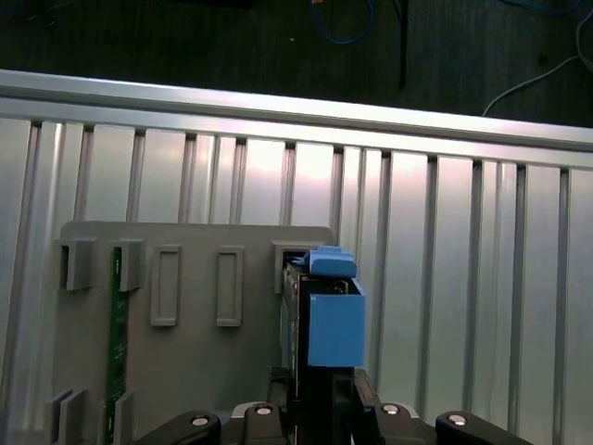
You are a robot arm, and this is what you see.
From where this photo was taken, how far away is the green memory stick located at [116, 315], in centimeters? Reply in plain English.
About 25.0 cm from the camera.

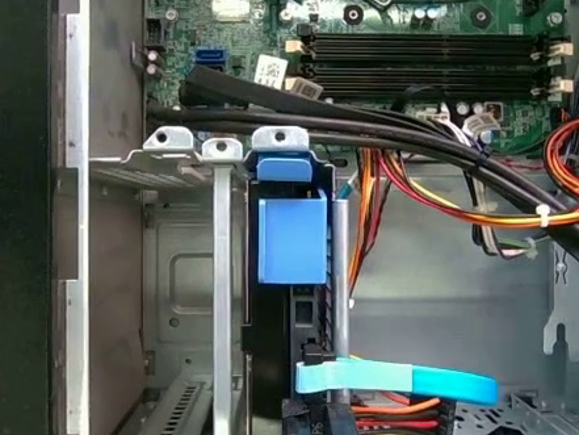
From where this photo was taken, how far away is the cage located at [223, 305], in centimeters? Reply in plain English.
About 16.1 cm from the camera.

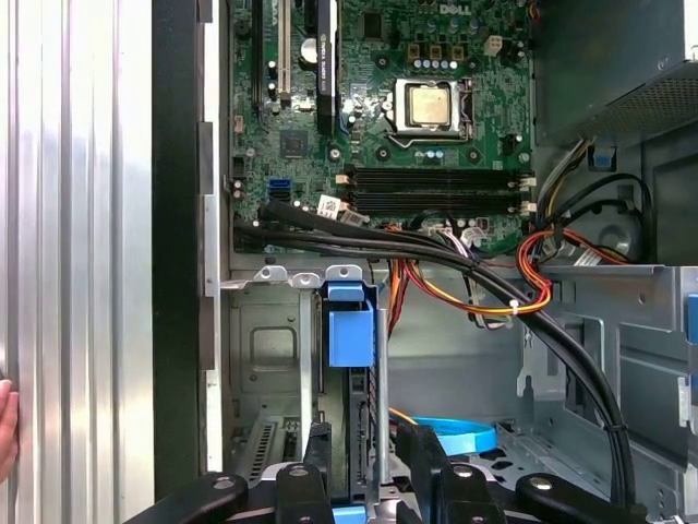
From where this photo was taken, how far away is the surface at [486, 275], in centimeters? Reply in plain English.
About 28.5 cm from the camera.

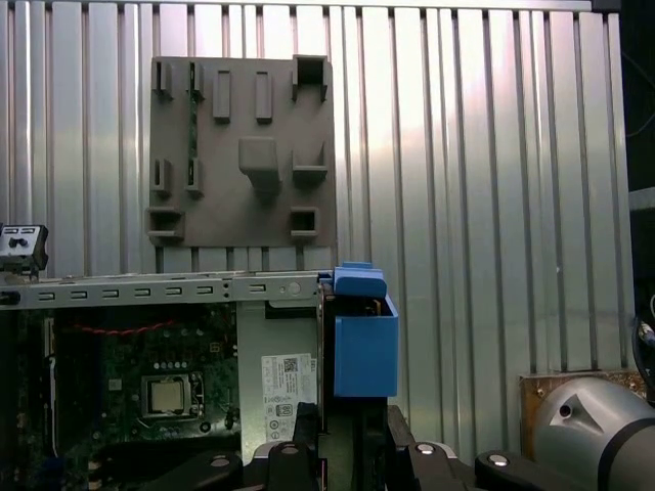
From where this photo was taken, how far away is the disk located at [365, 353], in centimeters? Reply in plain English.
About 12.3 cm from the camera.

